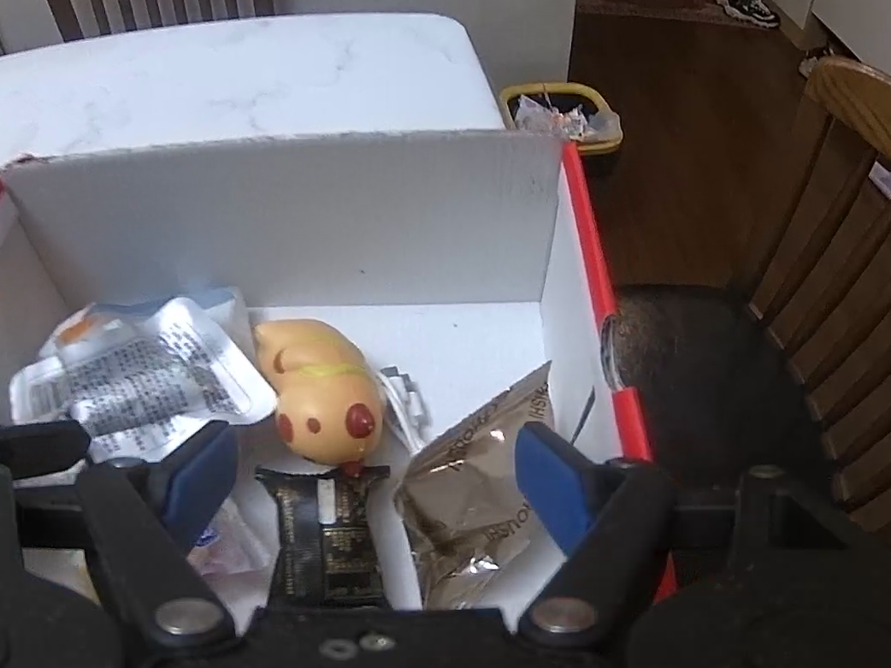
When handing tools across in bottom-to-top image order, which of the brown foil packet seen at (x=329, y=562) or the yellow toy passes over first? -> The brown foil packet
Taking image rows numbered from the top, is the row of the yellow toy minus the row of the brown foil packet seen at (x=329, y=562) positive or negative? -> Negative
